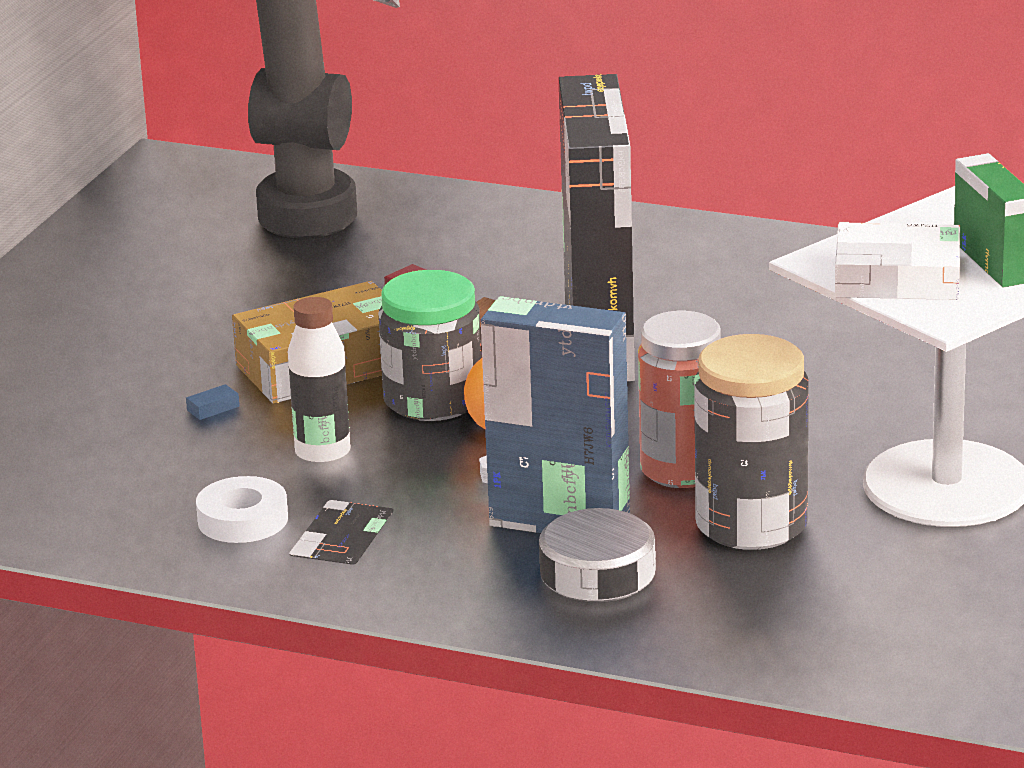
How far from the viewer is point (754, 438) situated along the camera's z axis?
245.8cm

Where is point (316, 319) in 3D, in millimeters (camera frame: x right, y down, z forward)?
(-151, -50, 2601)

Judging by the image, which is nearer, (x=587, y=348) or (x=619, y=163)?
(x=587, y=348)

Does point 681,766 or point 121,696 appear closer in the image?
point 121,696

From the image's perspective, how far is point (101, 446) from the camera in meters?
2.686

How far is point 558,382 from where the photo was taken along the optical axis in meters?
2.473

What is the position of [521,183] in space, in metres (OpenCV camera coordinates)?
(0.015, -0.312, 5.243)

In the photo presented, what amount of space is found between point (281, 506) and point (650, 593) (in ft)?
0.978

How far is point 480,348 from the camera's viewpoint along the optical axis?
106.59 inches

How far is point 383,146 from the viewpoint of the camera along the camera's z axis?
538.9 centimetres

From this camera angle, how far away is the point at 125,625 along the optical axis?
10.996 feet

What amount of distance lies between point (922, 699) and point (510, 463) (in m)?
0.381

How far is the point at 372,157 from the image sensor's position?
5.352 meters

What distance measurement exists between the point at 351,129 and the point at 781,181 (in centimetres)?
72.5

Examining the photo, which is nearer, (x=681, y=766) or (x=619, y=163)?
(x=619, y=163)

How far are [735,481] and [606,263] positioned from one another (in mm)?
295

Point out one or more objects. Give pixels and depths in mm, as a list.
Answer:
- card [341,532]: 2550 mm
- jar [670,393]: 2551 mm

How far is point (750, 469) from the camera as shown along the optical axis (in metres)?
2.470
